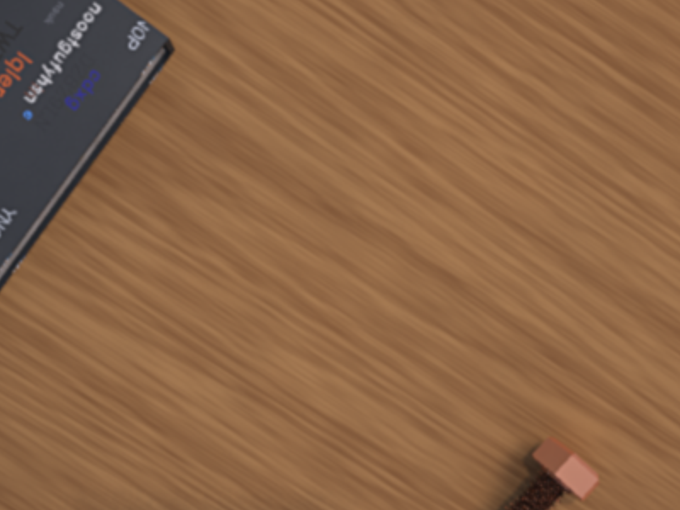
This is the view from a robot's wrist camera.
Let me know the depth of the bolt at x=546, y=490. Give it in mm. Just the number. -> 225
how far away is the bolt at x=546, y=490 from the spot at pixel x=320, y=410
Give it in mm. Just the number. -> 73
what is distance between the spot at pixel x=393, y=135 and the spot at pixel x=334, y=68
Give it in mm. Just the number. -> 28
depth from camera for the spot at pixel x=286, y=199
Give it in mm. Just the number. -> 239
